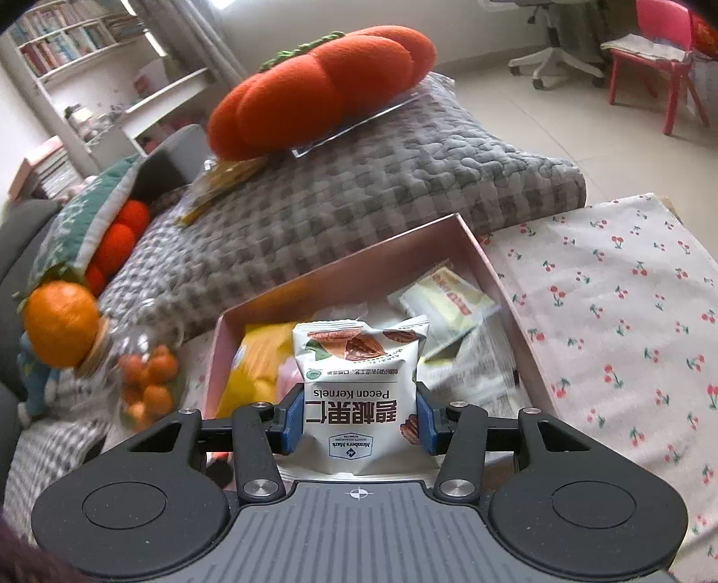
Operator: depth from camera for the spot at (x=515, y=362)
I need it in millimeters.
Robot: Maybe 172 millimeters.
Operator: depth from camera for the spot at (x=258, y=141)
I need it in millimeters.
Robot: Maybe 380 millimeters.
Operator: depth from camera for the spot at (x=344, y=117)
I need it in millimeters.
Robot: Maybe 371 millimeters.
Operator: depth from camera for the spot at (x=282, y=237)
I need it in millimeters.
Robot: Maybe 344 millimeters.
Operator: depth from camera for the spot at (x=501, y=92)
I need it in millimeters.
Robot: Maybe 1228 millimeters.
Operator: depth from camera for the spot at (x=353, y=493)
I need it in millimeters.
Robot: Maybe 57 millimeters.
